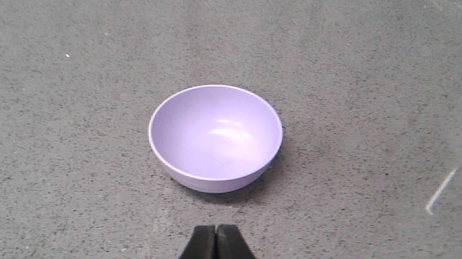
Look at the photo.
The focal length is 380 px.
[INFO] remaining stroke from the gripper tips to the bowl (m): 0.310
